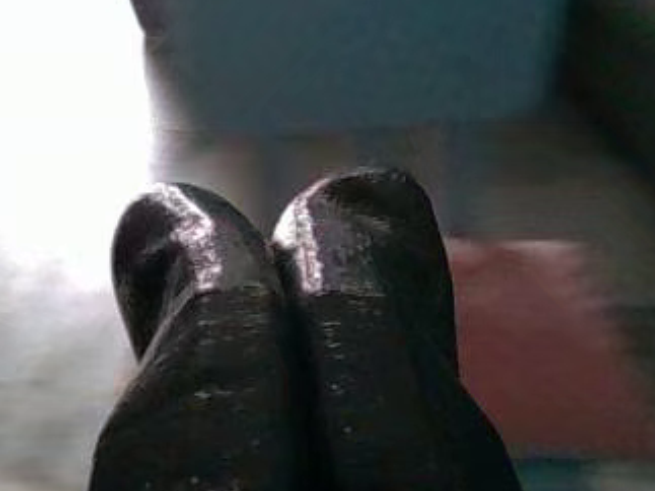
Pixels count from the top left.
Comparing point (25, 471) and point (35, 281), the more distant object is point (35, 281).
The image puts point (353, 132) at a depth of 716 mm.
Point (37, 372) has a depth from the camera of 1040 mm.
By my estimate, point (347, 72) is 687 mm from the camera.
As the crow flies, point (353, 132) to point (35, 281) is 672 mm.
